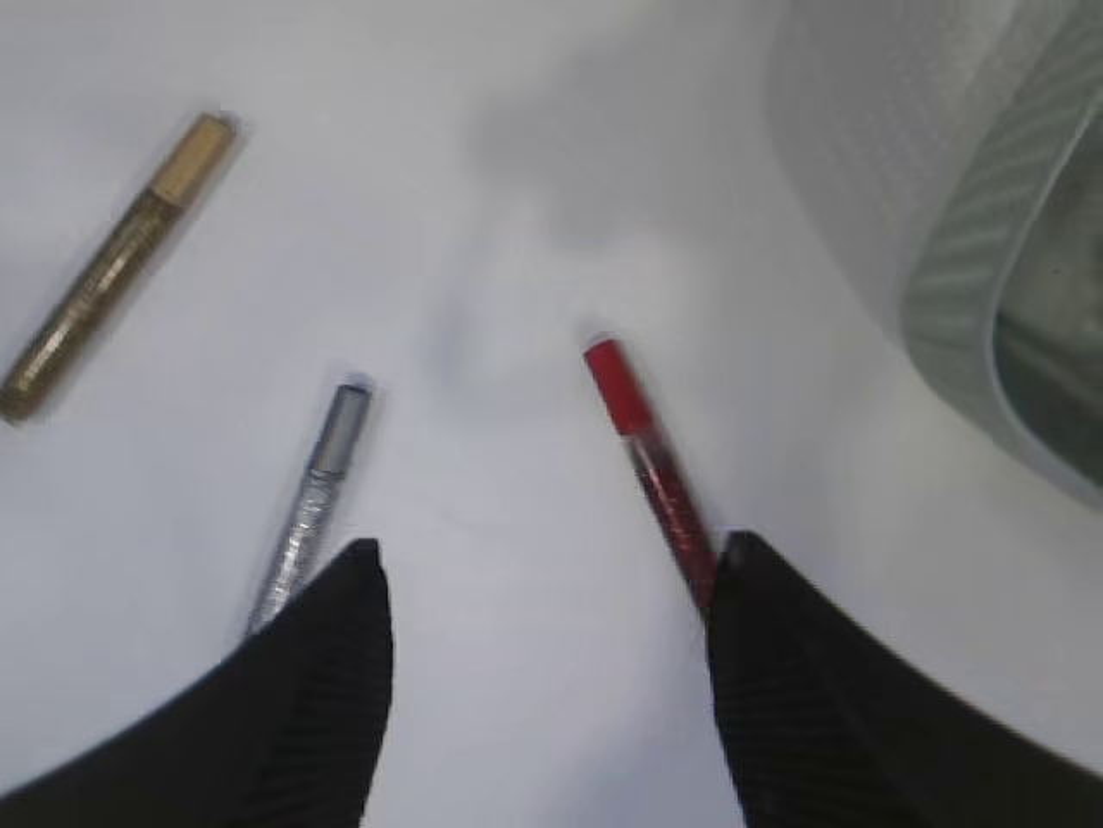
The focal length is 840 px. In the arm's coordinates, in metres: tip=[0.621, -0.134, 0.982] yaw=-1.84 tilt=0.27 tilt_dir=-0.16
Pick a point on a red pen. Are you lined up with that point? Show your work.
Red pen: pixel (654, 475)
Where the gripper would land: (551, 371)
Error right in the image ≈ 0.036 m
Error up in the image ≈ -0.035 m
Image right, in the arm's axes = (cos(yaw), sin(yaw)) = (cos(-1.84), sin(-1.84)) = (-0.266, -0.964)
Image up, in the arm's axes = (-sin(yaw), cos(yaw)) = (0.964, -0.266)
Move = error right × image right + error up × image up = 0.036 × (-0.266, -0.964) + (-0.035) × (0.964, -0.266) = (-0.043, -0.025) m
Goal = tip + move = (0.621, -0.134) + (-0.043, -0.025) = (0.578, -0.159) m
Distance to move = √((-0.043)² + (-0.025)²) = 0.050 m
Lined up (within 0.02 m)? 0.050 ≥ 0.02, so no
